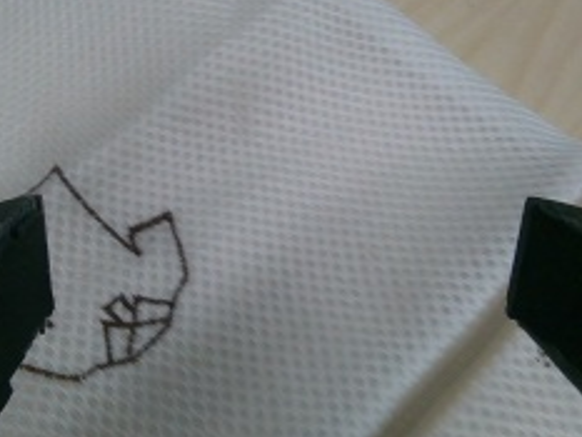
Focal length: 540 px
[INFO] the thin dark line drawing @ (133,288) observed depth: 16.1 cm
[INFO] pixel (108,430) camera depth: 14.4 cm
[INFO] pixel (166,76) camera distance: 19.2 cm
